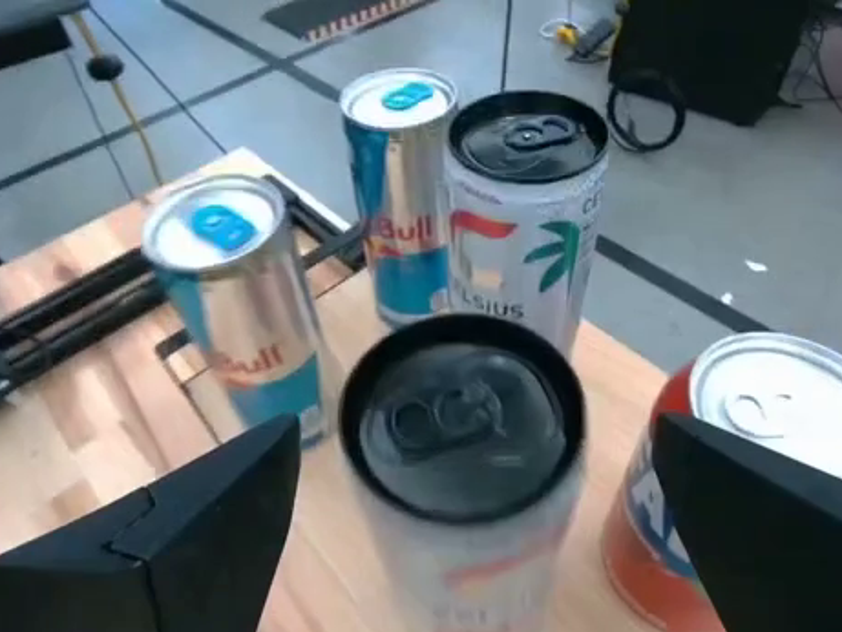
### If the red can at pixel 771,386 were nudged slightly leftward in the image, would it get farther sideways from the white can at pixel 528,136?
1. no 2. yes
1. no

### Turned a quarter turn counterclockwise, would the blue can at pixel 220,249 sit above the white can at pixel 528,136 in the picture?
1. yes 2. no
2. no

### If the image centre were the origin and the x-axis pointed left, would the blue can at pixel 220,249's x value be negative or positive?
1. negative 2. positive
2. positive

